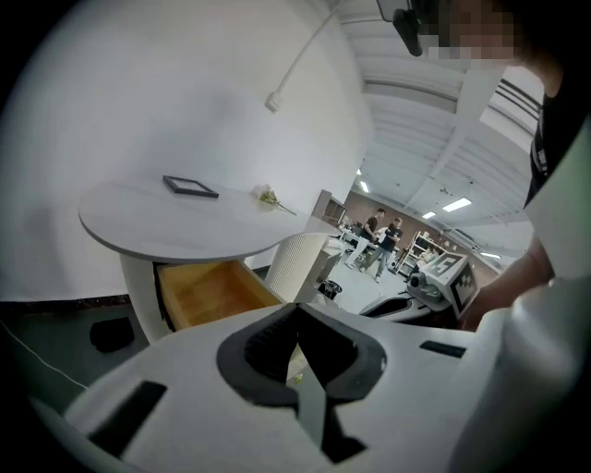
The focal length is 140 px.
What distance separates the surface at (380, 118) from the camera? Approximately 5.7 feet.
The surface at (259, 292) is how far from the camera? Somewhere near 1.2 feet.
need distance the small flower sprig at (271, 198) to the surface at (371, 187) 18.2 feet or so.
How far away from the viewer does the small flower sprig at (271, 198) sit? The small flower sprig at (271, 198) sits about 2.7 feet away.
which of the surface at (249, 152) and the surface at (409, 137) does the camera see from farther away the surface at (409, 137)
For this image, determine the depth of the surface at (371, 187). Its depth is about 16.6 feet.
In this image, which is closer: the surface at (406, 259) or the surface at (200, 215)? The surface at (200, 215) is closest.
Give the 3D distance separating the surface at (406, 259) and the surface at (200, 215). My estimate is 23.3 feet.
